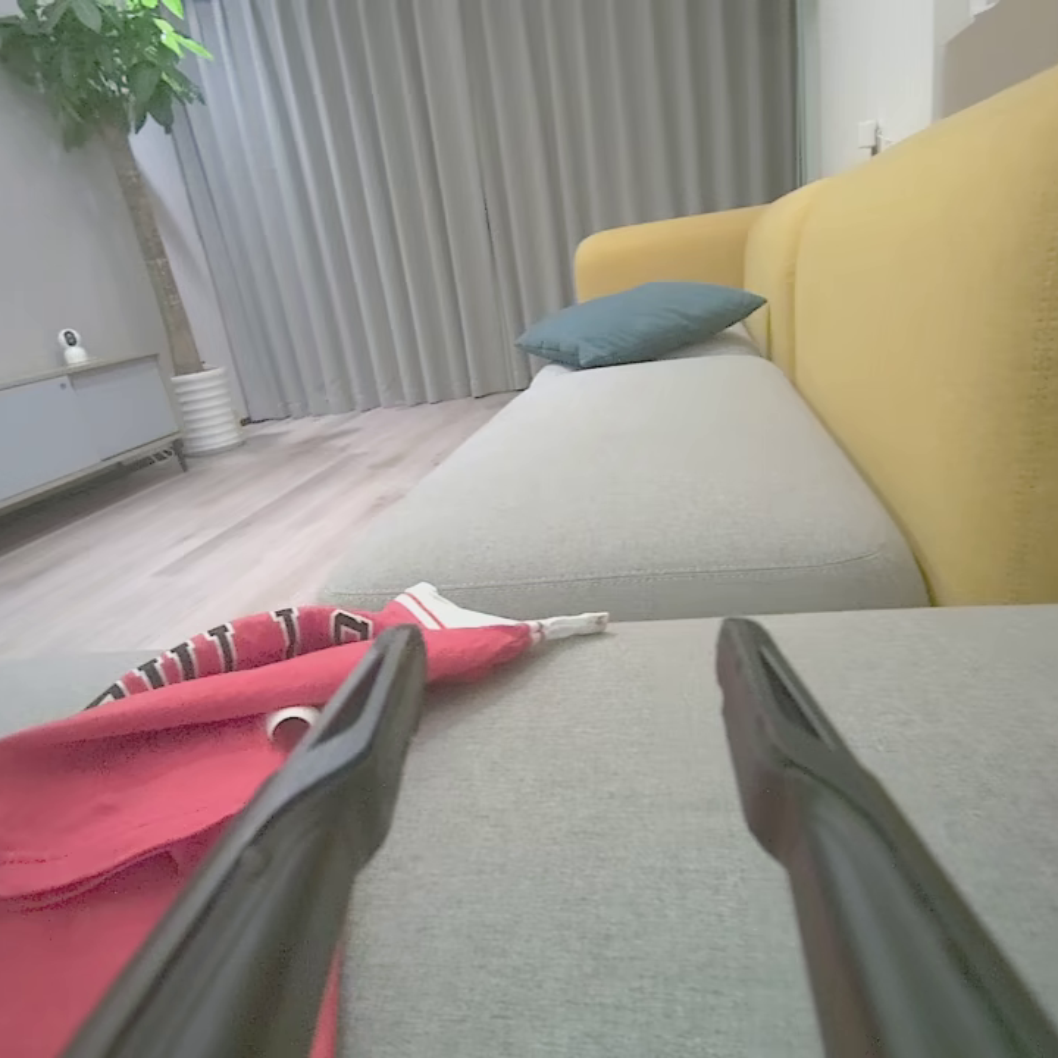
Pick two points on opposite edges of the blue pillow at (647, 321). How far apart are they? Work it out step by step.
Actual size ~ 52.1 cm
Edge pixels: (535, 355), (747, 292)
Size in the image = sqrt((747 - 535)**2 + (355 - 292)**2) = 221 px
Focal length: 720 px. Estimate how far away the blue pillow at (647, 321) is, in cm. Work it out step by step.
Distance from the camera = focal length * actual size / size in the image = 720 * 52.1 / 221 = 169.7 cm
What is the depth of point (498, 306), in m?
3.615
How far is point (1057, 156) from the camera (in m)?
0.426
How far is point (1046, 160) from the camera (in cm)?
43.3
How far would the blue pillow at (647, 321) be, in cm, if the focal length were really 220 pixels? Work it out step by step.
Distance from the camera = focal length * actual size / size in the image = 220 * 52.1 / 221 = 51.9 cm
